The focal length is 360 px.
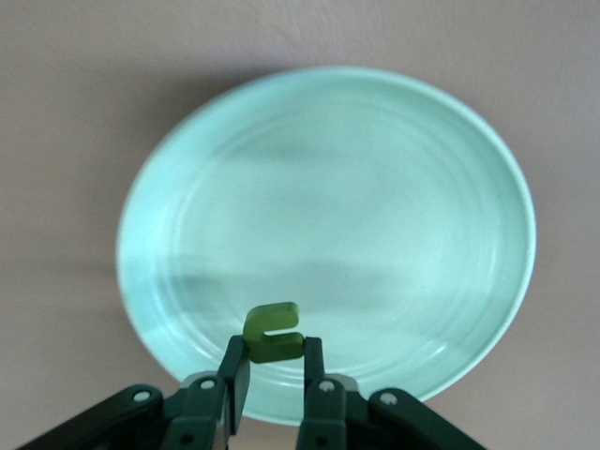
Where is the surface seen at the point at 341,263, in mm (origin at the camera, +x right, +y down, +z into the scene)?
(21, 20, 197)

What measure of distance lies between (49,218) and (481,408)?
29.6 cm

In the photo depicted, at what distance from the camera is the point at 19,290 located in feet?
0.662

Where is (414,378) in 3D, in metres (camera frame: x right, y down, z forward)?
(0.067, 0.090, 0.214)

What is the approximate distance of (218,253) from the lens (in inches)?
7.52

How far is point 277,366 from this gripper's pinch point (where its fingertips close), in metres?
0.061

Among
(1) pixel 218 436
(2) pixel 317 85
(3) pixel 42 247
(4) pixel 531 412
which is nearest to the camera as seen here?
(1) pixel 218 436

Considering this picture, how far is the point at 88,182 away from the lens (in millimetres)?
177

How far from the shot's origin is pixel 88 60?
155 mm

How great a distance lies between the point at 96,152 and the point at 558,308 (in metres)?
0.273

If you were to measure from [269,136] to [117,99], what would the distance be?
0.070 meters

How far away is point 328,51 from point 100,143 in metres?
0.113

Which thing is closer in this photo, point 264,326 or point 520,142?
point 264,326

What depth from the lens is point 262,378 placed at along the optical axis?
21.8 cm

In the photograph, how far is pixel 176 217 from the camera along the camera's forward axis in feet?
0.577

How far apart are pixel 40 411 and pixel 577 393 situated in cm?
36.8

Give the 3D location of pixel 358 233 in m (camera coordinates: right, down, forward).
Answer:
(0.029, 0.004, 0.190)

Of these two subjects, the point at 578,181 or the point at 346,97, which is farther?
the point at 578,181

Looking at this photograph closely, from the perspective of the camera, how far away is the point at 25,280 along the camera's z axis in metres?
0.199

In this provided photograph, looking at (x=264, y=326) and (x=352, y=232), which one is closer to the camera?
(x=264, y=326)

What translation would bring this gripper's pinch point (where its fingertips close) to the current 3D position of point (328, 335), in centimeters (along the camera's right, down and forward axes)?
(2.6, 0.4, 5.0)

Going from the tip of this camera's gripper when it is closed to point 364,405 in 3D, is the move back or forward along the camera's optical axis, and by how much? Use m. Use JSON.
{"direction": "back", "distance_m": 0.050}

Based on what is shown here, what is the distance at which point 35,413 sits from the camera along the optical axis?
0.794 ft

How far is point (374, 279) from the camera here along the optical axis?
0.201 meters

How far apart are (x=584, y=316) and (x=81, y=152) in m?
0.299

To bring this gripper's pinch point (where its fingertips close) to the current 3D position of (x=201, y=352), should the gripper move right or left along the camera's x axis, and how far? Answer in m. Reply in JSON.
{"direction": "left", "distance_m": 0.047}

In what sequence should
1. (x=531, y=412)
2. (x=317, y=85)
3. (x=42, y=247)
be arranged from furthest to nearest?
(x=531, y=412), (x=42, y=247), (x=317, y=85)
